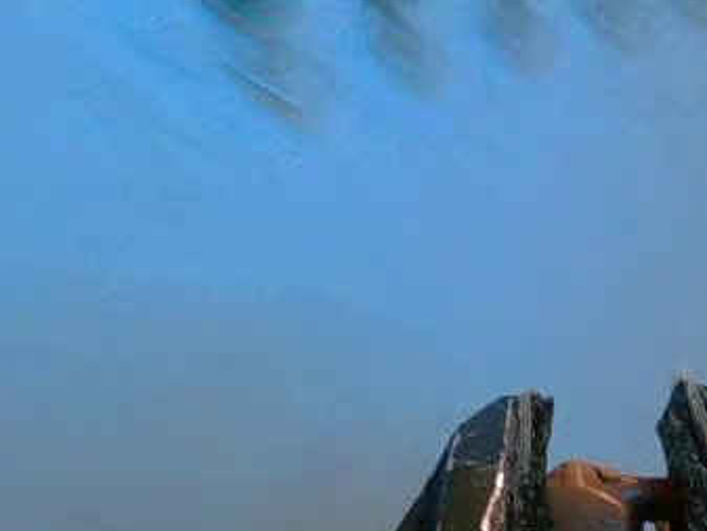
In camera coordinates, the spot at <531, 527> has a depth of 0.085 m.
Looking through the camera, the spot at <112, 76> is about 0.196 m away.
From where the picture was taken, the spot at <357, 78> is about 0.219 m away.
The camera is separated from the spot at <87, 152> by 0.197 m.
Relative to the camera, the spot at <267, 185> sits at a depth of 0.213 m.
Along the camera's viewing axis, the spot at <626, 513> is 0.092 m out.
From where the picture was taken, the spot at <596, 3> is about 0.246 m away.
